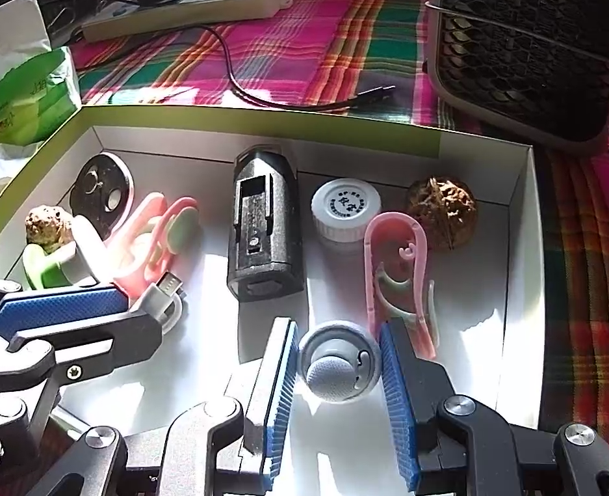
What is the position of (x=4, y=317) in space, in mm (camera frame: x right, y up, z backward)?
(-102, -25, -106)

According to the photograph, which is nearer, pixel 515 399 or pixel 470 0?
pixel 515 399

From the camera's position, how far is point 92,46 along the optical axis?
0.379 m

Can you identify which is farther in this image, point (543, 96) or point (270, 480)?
point (543, 96)

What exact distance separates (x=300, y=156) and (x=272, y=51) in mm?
149

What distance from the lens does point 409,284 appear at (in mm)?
129

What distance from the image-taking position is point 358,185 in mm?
154

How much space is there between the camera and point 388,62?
0.253m

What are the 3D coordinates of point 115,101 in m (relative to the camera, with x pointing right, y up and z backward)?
(-0.147, 0.109, -0.268)

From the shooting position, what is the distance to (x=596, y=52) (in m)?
0.123

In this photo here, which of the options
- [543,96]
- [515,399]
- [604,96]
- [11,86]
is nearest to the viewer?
[515,399]

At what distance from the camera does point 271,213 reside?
0.147 metres

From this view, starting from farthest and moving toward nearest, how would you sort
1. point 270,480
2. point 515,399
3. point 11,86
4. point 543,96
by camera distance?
point 11,86 > point 543,96 > point 515,399 > point 270,480

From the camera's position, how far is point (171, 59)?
29.8 cm

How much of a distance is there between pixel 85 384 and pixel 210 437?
95mm

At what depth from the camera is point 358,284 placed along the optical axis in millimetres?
148

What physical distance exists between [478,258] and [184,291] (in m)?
0.118

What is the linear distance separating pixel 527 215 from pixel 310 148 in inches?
3.78

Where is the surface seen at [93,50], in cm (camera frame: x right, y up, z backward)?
(-24.5, 21.9, -37.0)

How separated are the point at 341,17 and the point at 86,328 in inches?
12.69

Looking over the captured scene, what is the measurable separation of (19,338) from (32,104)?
222 mm

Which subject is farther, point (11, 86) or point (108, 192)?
point (11, 86)

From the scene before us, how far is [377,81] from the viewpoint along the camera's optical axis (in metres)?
0.233
